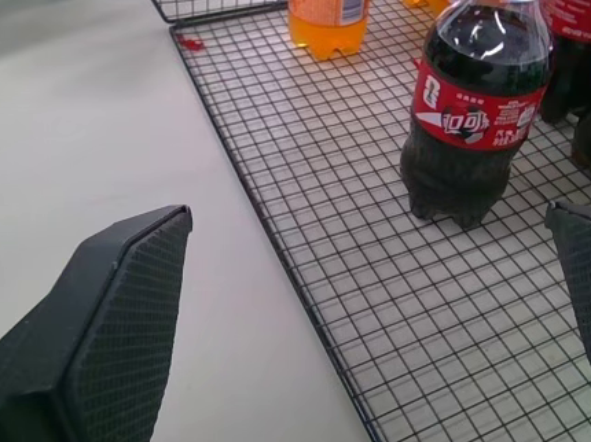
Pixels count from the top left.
- What is the true 3D distance from pixel <540, 18> to pixel <417, 129>? Give it in centimetres.
- That's roughly 7.9 centimeters.
- Which is farther out, pixel <540, 18> or pixel <257, 286>?
- Pixel <257, 286> is the farther one.
- Which object lies further away from the lens, pixel <353, 266> or pixel <386, 437>?
- That would be pixel <353, 266>.
- Camera-to-pixel <417, 129> range? Give it in centimetres.
- Roughly 27.9 centimeters.
- please estimate depth for pixel <531, 328>
Give it in centimetres.
- The depth is 26.9 centimeters.
- What is the distance between the camera and pixel <472, 335>? Give it in centimetres.
- The depth is 26.6 centimeters.
- Estimate the true distance between pixel <472, 335> and pixel <353, 266>. Give it in centimetres.
- 6.9 centimeters or so.
